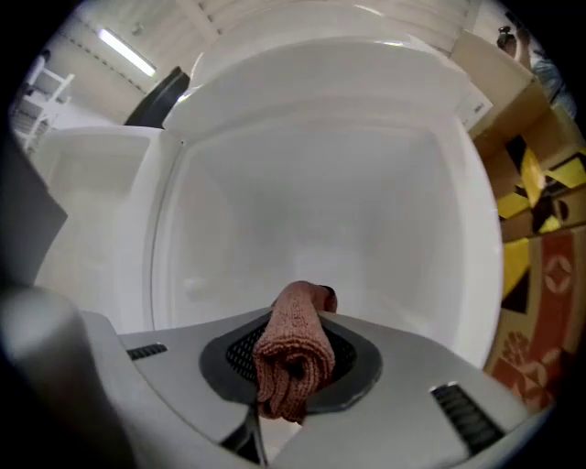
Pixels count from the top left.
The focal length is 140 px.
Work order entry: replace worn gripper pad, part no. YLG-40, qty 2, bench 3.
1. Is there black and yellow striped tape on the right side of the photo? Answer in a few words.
Yes, there is.
2. How much distance separates the camera from the spot at <247, 326>? In cm, please.
6.6 cm
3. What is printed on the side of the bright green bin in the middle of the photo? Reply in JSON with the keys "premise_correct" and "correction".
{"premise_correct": false, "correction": "The bin in the middle is white, not bright green, and no printing is visible on its inside."}
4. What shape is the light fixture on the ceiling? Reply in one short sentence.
It is a long, narrow strip.
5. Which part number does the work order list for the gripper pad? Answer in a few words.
YLG-40
6. From the camera, how far is the folded reddish-brown cloth at <293, 352>? In cm, please.
4.9 cm
